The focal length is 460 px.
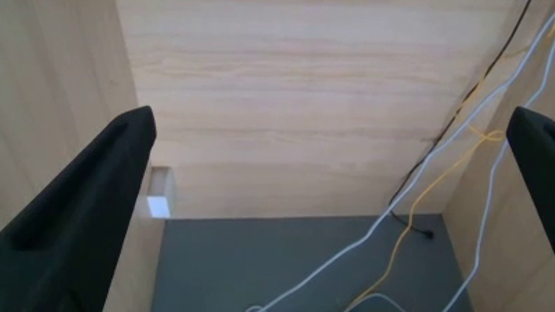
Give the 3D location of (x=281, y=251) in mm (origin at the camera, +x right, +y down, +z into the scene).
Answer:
(12, 228, 1092)

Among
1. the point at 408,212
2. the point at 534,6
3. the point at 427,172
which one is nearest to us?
the point at 534,6

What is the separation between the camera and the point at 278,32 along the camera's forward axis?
0.76 m

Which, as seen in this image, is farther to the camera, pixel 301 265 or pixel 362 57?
pixel 301 265

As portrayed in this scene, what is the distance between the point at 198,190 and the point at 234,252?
17.2cm

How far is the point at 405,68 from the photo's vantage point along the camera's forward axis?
0.83m

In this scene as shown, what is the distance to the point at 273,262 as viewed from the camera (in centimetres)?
107.6

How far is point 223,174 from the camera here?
3.323ft

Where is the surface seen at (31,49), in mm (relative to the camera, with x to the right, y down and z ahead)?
(-229, -99, 438)

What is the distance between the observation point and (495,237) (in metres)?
0.95

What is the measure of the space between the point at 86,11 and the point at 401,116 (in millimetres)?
605

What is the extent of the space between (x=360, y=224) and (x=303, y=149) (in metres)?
0.29

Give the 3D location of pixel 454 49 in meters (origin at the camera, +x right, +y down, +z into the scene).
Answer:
(0.318, -0.189, 0.804)

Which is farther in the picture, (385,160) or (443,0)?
(385,160)

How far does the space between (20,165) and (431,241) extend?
957 millimetres

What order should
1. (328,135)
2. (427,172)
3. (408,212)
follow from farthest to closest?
(408,212) > (427,172) > (328,135)

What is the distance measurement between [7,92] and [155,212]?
2.131ft

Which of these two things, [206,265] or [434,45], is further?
[206,265]

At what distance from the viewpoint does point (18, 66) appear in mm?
415

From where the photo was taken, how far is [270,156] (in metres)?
0.98

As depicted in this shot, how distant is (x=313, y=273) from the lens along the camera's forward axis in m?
1.06

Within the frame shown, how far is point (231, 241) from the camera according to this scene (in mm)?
1100

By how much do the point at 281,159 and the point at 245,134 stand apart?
0.11 metres
